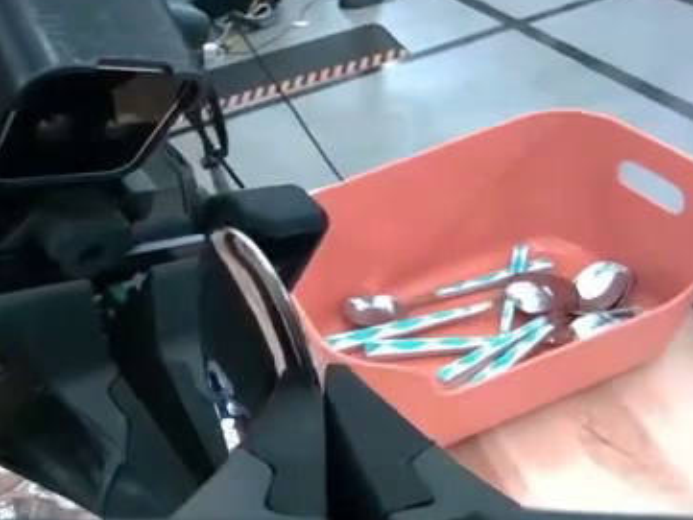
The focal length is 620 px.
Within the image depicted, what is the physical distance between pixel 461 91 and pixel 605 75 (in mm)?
556

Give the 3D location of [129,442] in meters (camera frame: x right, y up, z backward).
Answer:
(-0.051, -0.043, -0.138)

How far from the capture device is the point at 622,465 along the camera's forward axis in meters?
0.418

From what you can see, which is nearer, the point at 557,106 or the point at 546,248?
the point at 546,248

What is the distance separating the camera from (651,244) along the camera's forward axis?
0.497 metres

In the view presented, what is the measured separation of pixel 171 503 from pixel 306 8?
4127 mm

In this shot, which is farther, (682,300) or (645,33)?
(645,33)

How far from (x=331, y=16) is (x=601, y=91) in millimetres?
1735

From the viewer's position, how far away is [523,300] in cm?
51.8

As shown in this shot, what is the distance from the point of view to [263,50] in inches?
138.27

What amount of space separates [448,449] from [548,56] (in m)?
2.829

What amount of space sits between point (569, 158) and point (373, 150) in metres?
2.007

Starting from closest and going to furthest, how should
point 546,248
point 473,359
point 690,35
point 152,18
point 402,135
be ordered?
point 152,18
point 473,359
point 546,248
point 402,135
point 690,35

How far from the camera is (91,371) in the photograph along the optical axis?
0.144 metres

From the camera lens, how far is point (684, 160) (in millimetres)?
464

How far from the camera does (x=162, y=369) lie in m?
0.153

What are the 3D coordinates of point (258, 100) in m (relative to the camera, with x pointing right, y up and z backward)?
(-0.434, 0.763, -3.000)

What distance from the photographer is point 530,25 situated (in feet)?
10.655

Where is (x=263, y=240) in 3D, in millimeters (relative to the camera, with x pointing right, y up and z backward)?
(-27, 6, -197)

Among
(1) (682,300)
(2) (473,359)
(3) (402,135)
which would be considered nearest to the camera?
(1) (682,300)

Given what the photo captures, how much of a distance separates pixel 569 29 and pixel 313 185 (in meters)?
1.593

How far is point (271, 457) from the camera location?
0.232 ft

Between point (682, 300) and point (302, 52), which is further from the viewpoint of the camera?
point (302, 52)
